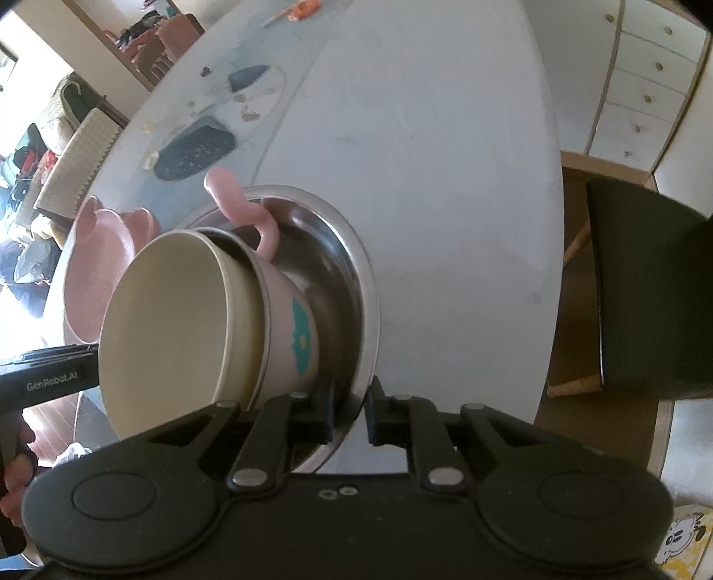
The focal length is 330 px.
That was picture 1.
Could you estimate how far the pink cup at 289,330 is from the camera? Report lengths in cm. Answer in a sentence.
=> That's 12.7 cm.
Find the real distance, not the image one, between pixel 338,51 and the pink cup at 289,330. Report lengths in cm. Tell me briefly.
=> About 44.2 cm apart.
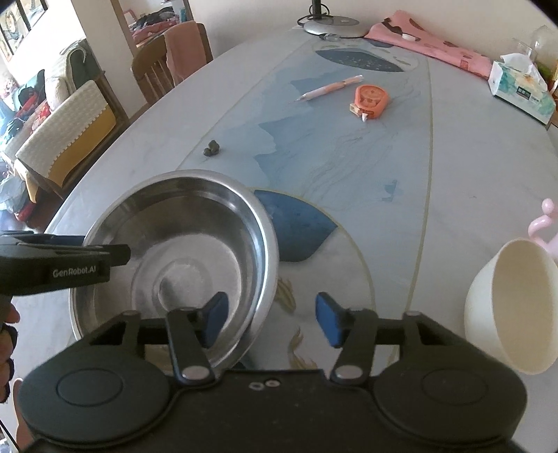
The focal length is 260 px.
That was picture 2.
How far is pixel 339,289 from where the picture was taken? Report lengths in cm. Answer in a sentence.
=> That's 20.6 cm.
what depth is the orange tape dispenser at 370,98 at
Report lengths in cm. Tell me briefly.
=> Somewhere near 31.3 cm.
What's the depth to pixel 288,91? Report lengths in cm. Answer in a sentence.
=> Its depth is about 36.3 cm.
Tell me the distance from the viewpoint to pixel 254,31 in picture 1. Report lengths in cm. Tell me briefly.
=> 49.8 cm or so.
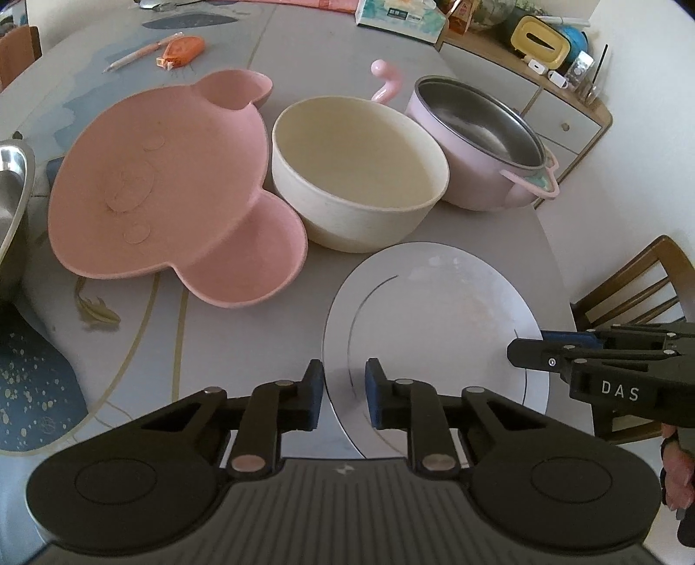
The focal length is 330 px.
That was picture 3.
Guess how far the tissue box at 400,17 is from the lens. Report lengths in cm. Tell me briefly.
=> Somewhere near 43.6 cm.
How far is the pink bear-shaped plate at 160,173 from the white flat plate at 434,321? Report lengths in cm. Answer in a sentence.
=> The distance is about 22.0 cm.
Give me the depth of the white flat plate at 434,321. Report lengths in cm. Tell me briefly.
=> Approximately 20.1 cm.
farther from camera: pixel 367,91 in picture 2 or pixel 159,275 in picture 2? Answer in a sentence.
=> Pixel 367,91 in picture 2 is further.
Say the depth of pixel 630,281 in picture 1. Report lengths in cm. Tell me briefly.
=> Maybe 42.8 cm.
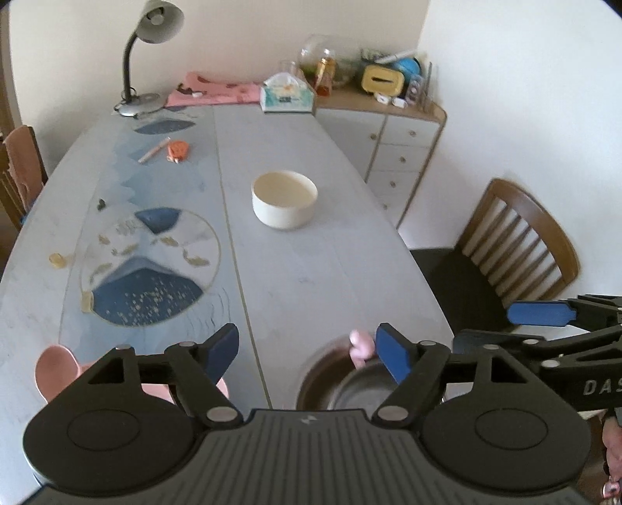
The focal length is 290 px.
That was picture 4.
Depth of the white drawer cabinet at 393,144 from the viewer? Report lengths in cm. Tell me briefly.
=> Close to 109.3 cm.
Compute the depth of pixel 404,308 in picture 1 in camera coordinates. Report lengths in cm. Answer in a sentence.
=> It's about 23.5 cm away.
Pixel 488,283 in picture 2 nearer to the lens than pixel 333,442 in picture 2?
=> nope
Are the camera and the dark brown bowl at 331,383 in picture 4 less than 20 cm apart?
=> nope
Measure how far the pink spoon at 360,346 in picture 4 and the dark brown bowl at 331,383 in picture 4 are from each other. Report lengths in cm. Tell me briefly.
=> roughly 5.4 cm
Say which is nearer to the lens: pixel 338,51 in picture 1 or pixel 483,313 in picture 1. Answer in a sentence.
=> Pixel 483,313 in picture 1 is nearer the lens.
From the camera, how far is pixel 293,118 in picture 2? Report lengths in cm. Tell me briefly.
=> Maybe 32.3 cm.
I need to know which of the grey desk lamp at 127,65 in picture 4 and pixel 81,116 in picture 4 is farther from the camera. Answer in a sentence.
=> That's pixel 81,116 in picture 4.
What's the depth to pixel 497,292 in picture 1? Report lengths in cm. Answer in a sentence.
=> The camera is 21.6 cm from pixel 497,292 in picture 1.
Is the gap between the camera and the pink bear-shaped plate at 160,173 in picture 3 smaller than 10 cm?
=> nope
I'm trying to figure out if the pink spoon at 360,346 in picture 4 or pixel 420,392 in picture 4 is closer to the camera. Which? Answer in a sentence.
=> The closer one is pixel 420,392 in picture 4.
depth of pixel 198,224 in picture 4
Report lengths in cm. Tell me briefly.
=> Approximately 47.5 cm.
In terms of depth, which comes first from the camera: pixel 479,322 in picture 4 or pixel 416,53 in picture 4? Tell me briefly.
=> Pixel 479,322 in picture 4, it seems.
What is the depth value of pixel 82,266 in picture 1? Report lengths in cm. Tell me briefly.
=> Depth: 34.5 cm.
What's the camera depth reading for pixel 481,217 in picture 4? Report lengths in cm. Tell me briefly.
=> 91.5 cm.
